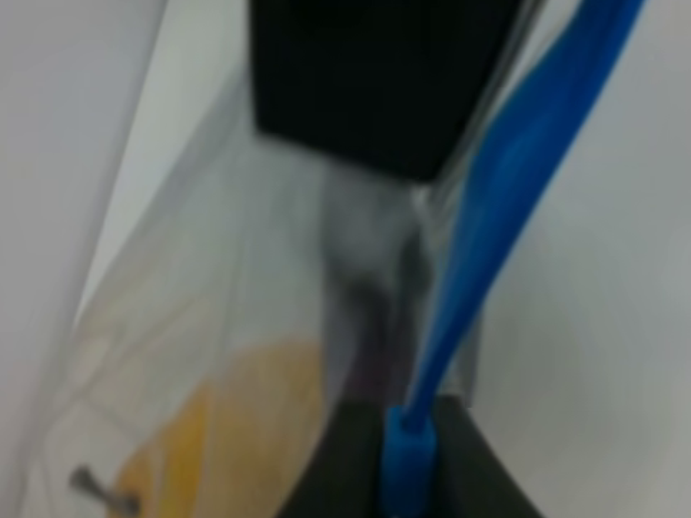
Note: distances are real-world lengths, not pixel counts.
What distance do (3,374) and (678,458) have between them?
254mm

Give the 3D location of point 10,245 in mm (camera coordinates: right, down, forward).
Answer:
(-122, -5, 323)

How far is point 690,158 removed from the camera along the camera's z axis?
15.6cm

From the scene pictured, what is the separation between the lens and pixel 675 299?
0.510 feet

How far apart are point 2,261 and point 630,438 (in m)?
0.24

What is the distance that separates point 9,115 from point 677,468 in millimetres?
258

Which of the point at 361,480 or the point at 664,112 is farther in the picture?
the point at 664,112

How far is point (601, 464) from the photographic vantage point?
0.16 meters

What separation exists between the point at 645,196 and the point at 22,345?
0.25 m

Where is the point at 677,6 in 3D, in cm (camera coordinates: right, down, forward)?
(6.2, -4.7, 16.0)

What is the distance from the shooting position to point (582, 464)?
0.17m

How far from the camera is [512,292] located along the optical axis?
180 mm

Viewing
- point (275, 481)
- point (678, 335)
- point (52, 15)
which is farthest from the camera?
point (52, 15)

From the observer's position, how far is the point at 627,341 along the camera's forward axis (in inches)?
6.32

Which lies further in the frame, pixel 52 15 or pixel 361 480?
pixel 52 15

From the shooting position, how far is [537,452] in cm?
17.2

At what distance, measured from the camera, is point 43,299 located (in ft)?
1.08

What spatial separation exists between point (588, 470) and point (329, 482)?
8.4 cm

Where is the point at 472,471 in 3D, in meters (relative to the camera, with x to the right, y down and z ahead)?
(0.015, 0.024, 0.099)

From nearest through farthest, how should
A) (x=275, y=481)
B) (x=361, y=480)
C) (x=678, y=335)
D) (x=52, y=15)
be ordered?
(x=361, y=480)
(x=678, y=335)
(x=275, y=481)
(x=52, y=15)

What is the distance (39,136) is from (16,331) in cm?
7.2

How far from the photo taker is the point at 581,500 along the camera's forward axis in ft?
0.54

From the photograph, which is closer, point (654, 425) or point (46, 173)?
point (654, 425)
